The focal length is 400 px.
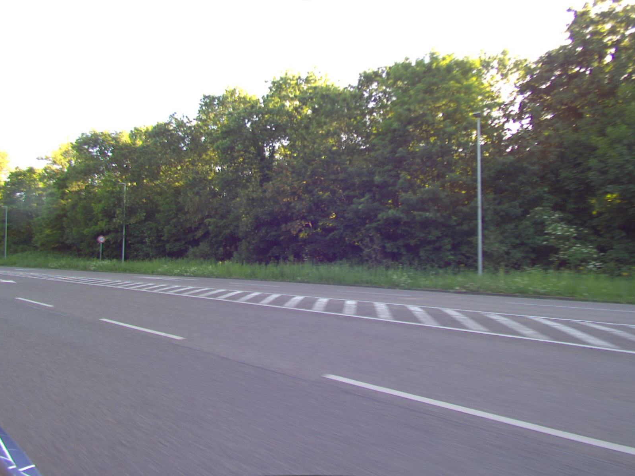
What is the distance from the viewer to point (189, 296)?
1261 cm

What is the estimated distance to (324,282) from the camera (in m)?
20.1

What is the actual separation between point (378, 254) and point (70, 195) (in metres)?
41.3

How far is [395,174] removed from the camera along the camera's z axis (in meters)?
23.6

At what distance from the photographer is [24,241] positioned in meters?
65.2

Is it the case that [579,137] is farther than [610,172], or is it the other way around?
[579,137]

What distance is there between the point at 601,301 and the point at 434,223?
12.5 metres

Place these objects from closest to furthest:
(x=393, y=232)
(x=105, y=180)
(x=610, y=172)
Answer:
(x=610, y=172) < (x=393, y=232) < (x=105, y=180)

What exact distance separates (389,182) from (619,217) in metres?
11.4

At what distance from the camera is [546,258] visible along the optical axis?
21429mm

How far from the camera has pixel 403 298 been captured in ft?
43.4

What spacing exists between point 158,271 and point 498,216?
2215 cm

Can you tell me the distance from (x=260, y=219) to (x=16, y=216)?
58128 mm

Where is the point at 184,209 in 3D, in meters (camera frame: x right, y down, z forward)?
(-13.13, -2.70, 38.80)

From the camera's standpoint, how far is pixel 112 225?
3994 cm

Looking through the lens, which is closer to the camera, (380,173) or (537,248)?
(537,248)

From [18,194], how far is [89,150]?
33.8 meters

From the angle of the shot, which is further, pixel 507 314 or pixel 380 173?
pixel 380 173

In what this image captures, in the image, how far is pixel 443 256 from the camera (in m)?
22.2

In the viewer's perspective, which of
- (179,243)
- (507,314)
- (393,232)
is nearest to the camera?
(507,314)

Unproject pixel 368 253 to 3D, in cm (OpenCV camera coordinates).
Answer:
(324, 97, 2552)

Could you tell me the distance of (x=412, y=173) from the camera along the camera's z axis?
23211 millimetres

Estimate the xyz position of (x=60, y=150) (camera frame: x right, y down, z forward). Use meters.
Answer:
(-41.37, -13.65, 62.78)
